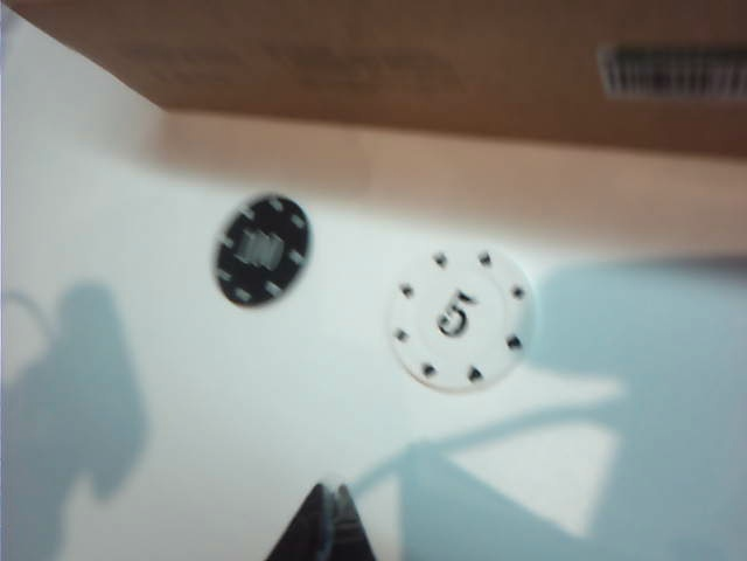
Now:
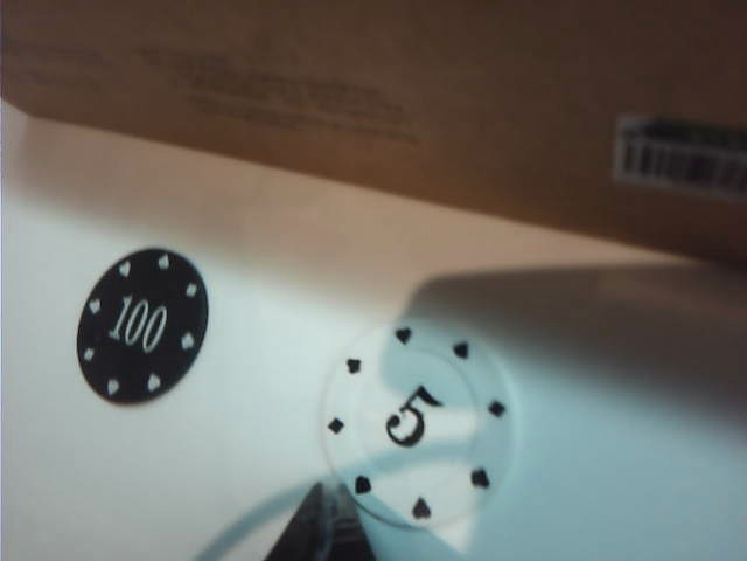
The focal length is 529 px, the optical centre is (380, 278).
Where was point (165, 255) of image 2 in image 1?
[277, 197]
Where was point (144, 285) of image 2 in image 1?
[263, 223]
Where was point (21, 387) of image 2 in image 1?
[176, 305]
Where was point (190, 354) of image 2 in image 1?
[300, 267]
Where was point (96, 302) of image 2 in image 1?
[229, 239]
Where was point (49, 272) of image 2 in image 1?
[192, 220]
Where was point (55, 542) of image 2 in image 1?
[208, 413]
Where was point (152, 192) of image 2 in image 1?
[265, 152]
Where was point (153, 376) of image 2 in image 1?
[274, 286]
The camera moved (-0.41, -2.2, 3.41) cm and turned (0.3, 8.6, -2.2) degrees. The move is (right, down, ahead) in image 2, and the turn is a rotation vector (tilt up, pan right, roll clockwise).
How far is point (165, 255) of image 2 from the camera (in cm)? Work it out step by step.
In image 1: (277, 197)
Lens distortion: small
With the camera's turn undone = (277, 197) rotated by (-0.3, -8.6, 2.2) degrees = (195, 191)
Shift in y = 191 - 255 = -64 px
Pixels from centre = 191 - 278 = -87 px
Depth = (focal length * move down - pixels from centre * move ahead) / shift = (529 * (-2.2) - (-87) * 3.41) / (-64) = (-1163.8 - (-296.67)) / (-64) = -867.13 / (-64) = 13.5 cm
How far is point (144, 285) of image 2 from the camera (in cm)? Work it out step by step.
In image 1: (263, 223)
Lens distortion: small
With the camera's turn undone = (263, 223) rotated by (-0.3, -8.6, 2.2) degrees = (179, 217)
Shift in y = 217 - 285 = -68 px
Pixels from centre = 217 - 278 = -61 px
Depth = (focal length * move down - pixels from centre * move ahead) / shift = (529 * (-2.2) - (-61) * 3.41) / (-68) = (-1163.8 - (-208.01)) / (-68) = -955.79 / (-68) = 14.1 cm
